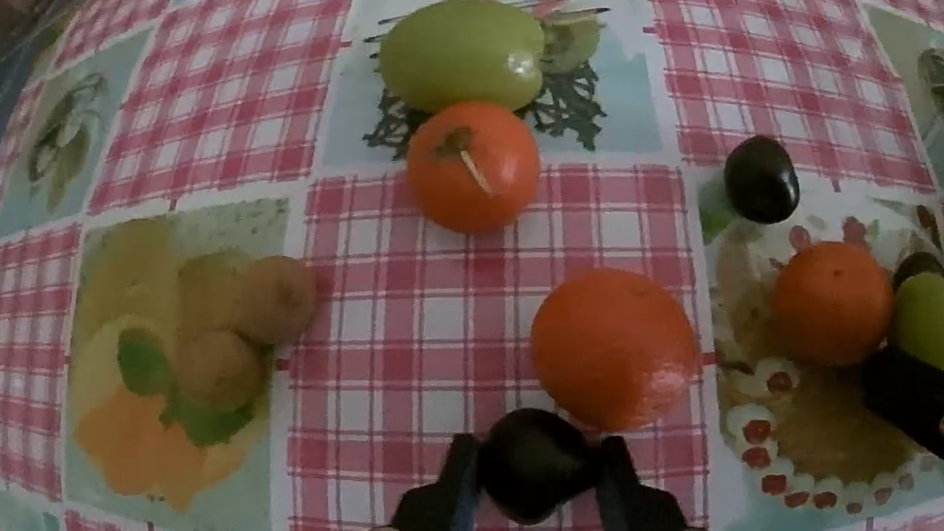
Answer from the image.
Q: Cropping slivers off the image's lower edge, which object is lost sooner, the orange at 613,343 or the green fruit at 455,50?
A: The orange.
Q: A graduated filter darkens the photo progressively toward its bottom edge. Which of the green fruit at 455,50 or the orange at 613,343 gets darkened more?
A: The orange.
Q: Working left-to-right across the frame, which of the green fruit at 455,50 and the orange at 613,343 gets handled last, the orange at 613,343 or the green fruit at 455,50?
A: The orange.
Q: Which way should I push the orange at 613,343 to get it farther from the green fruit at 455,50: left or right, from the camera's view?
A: Right.
